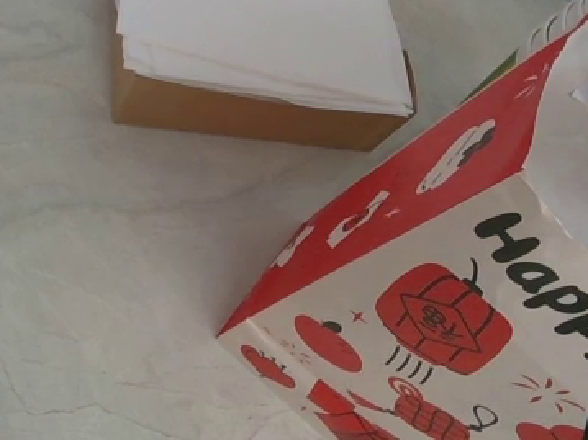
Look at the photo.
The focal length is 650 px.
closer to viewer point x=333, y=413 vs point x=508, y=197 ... point x=508, y=197
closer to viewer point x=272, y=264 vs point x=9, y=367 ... point x=9, y=367
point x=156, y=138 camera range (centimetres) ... 42.6
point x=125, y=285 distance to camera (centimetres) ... 38.1
